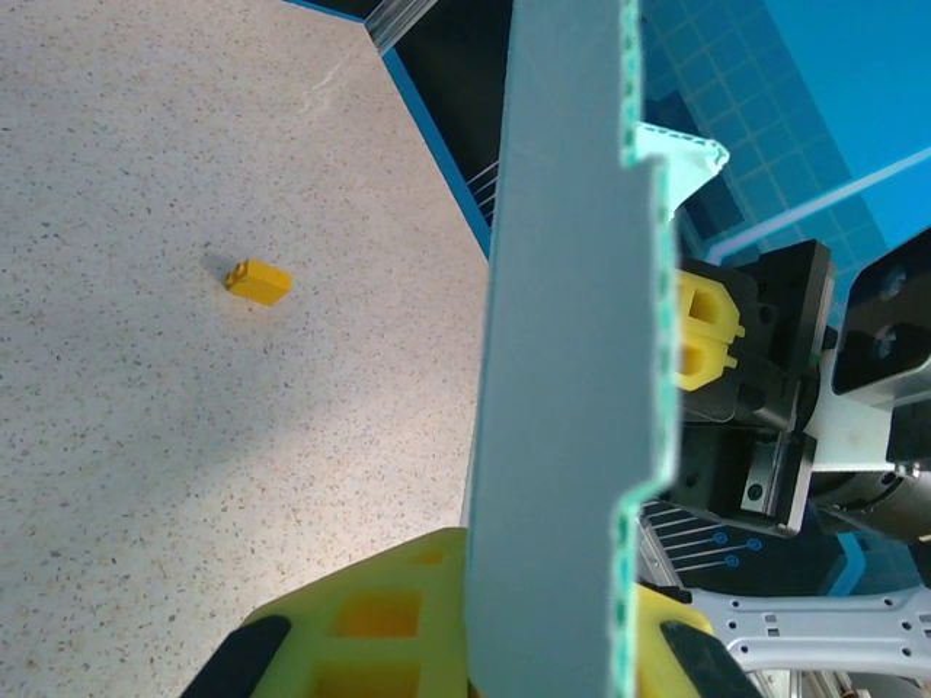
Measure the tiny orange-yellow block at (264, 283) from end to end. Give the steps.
Actual size ~ 4.6 cm
Opposite edges: (229, 271), (287, 291)
Size in pixels = sqrt((287 - 229)**2 + (291 - 271)**2) = 61 px
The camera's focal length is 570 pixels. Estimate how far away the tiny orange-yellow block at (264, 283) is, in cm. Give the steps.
Depth = focal length * actual size / size in pixels = 570 * 4.6 / 61 = 43.0 cm
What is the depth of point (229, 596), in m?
0.362
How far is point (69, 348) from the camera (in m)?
0.347
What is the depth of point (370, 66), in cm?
74.1
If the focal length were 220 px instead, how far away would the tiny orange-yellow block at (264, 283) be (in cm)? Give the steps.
Depth = focal length * actual size / size in pixels = 220 * 4.6 / 61 = 16.6 cm
